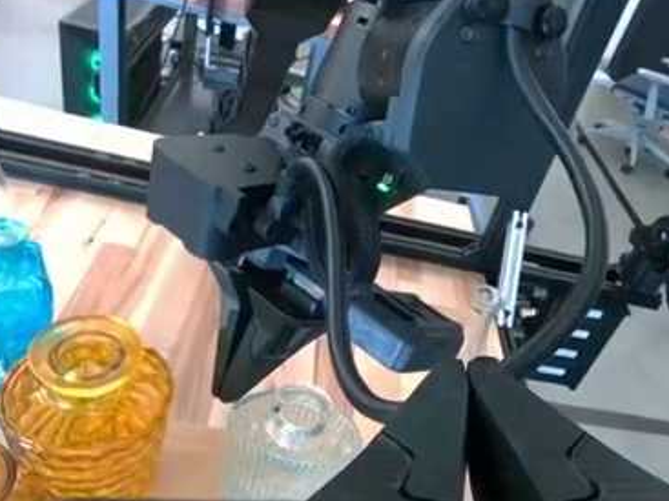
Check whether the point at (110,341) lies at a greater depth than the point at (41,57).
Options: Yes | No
No
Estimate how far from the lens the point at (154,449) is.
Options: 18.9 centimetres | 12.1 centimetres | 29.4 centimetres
29.4 centimetres
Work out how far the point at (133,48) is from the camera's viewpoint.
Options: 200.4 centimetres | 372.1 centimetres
200.4 centimetres
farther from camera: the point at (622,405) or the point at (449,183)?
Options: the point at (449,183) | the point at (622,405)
the point at (622,405)
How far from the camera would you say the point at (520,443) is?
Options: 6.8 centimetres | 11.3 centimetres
6.8 centimetres
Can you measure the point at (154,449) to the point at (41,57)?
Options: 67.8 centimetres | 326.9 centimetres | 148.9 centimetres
326.9 centimetres
